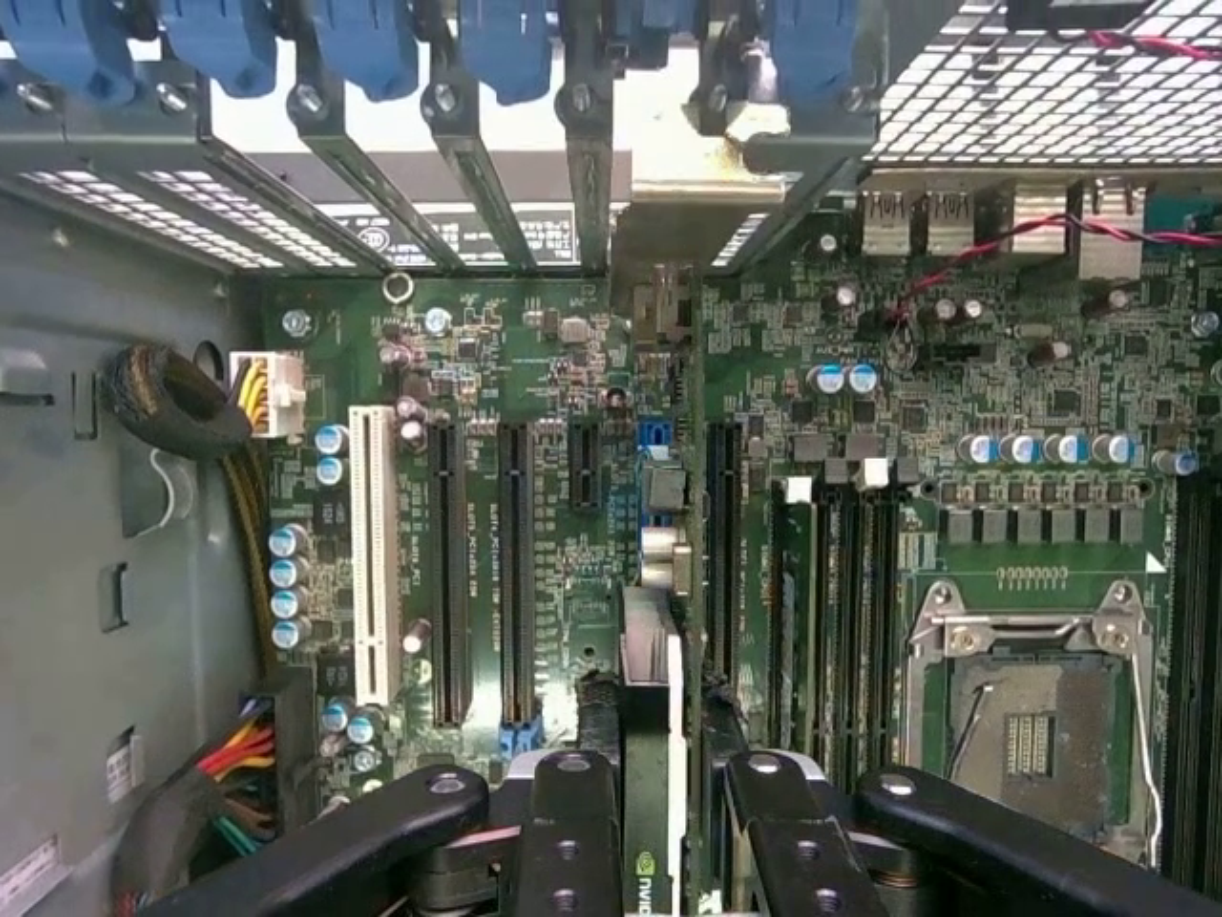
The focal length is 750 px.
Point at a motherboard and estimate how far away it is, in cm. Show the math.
Position in the image: (898, 507)
Opposite edges: (272, 483), (1174, 554)
Apparent span = sqrt((1174 - 272)^2 + (554 - 483)^2) = 905 px
Physical span: about 27.4 cm
Depth = focal length * physical span / apparent span = 750 * 27.4 / 905 = 22.7 cm
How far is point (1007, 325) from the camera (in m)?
0.22
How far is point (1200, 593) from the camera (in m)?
0.23
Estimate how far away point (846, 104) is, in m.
0.11
